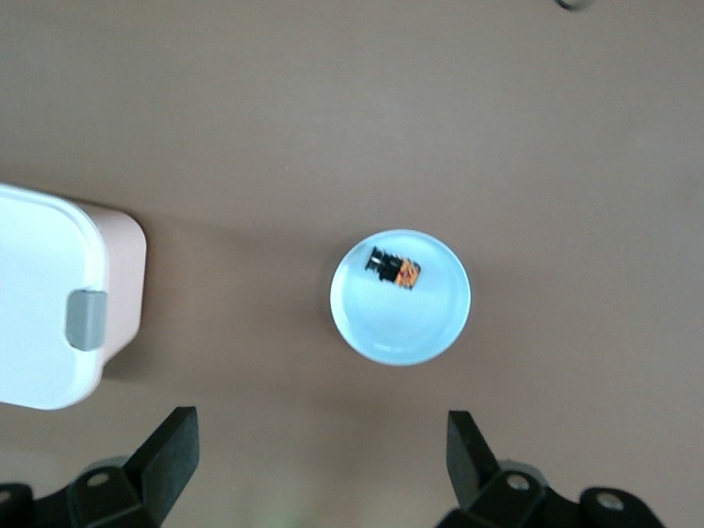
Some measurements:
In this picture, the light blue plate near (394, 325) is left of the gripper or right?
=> Right.
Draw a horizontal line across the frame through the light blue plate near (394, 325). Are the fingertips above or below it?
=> Below.
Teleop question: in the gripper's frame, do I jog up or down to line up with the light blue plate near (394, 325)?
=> Down.
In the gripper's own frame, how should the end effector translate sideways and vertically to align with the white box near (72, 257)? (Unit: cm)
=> Left by 27.2 cm, up by 3.7 cm.
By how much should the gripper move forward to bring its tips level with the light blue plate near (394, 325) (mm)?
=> About 414 mm.
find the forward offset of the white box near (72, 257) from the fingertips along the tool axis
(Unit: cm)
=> About 27.0 cm.
